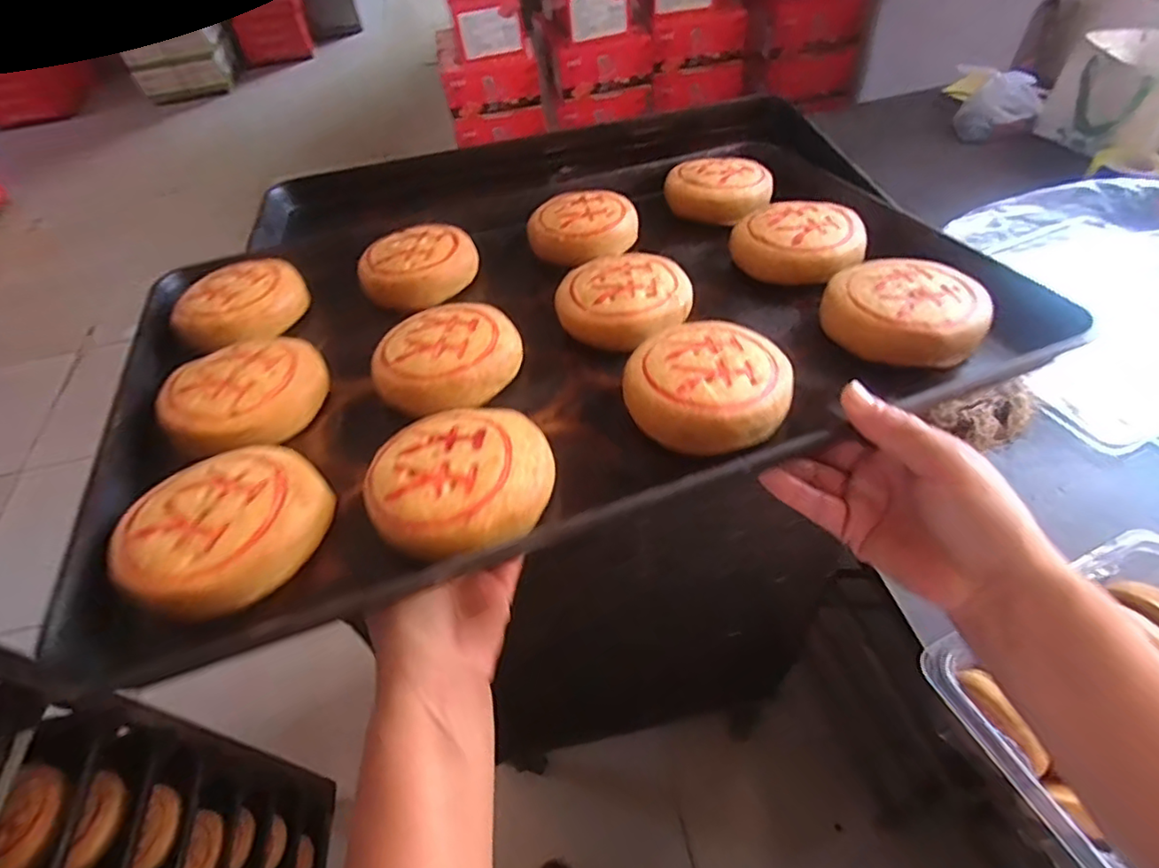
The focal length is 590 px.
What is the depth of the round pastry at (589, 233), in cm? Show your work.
Edges: (528, 242), (637, 211)
Physical size ≈ 10.1 cm
Apparent size = √((637 - 528)² + (242 - 211)²) = 113 px
Distance from the camera = focal length × physical size / apparent size = 590 × 10.1 / 113 = 52.7 cm
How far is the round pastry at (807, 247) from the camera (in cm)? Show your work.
Edges: (729, 242), (867, 242)
Physical size ≈ 11.3 cm
Apparent size = 867 - 729 = 138 px
Distance from the camera = focal length × physical size / apparent size = 590 × 11.3 / 138 = 48.3 cm
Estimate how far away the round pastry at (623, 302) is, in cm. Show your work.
Edges: (554, 302), (693, 302)
Physical size ≈ 10.4 cm
Apparent size = 693 - 554 = 139 px
Distance from the camera = focal length × physical size / apparent size = 590 × 10.4 / 139 = 44.1 cm
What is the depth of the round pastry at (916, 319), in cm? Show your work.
Edges: (819, 308), (993, 317)
Physical size ≈ 11.9 cm
Apparent size = √((993 - 819)² + (317 - 308)²) = 174 px
Distance from the camera = focal length × physical size / apparent size = 590 × 11.9 / 174 = 40.4 cm
